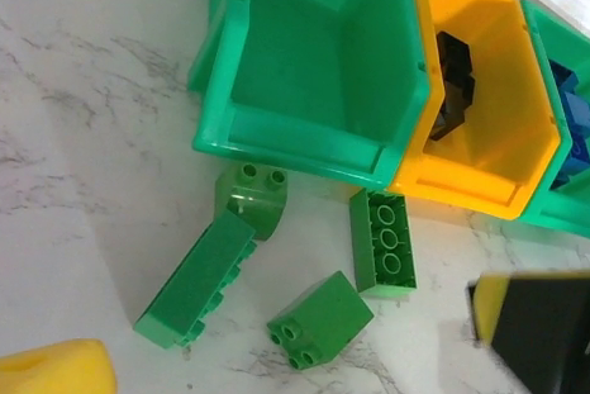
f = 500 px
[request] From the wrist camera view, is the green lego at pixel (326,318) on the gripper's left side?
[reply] yep
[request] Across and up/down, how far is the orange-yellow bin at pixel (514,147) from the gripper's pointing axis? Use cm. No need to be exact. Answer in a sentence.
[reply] Aligning the claw with the orange-yellow bin at pixel (514,147) in the gripper's own frame takes 11 cm right and 7 cm down.
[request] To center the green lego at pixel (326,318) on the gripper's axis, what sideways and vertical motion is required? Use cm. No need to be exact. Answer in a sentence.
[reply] The in-plane displacement from the gripper axis to the green lego at pixel (326,318) amounts to 2 cm left and 10 cm down.
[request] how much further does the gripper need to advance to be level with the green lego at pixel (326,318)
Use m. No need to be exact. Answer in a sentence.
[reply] The forward offset of the green lego at pixel (326,318) from the gripper's fingertips along the approach axis is 0.12 m.
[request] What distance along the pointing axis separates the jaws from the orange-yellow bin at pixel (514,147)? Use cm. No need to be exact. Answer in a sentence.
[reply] The forward distance from the fingertips along the gripper's axis to the orange-yellow bin at pixel (514,147) is 29 cm.
